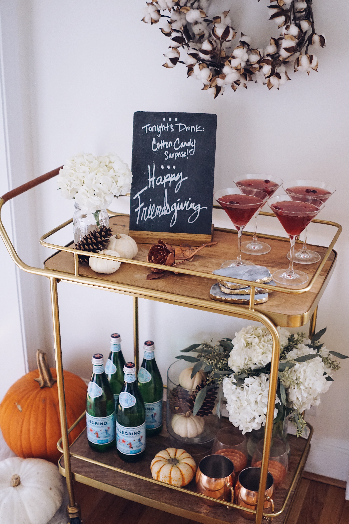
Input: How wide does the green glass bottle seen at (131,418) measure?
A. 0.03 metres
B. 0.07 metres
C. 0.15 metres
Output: B.
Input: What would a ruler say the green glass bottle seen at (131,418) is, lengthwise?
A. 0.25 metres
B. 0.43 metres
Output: A.
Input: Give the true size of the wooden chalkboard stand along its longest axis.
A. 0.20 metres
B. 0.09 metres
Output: A.
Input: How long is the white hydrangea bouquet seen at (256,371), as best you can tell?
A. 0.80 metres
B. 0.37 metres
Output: B.
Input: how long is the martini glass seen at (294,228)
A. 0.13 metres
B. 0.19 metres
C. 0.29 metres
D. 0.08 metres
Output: B.
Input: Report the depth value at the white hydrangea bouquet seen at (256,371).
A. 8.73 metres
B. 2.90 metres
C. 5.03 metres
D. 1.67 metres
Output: D.
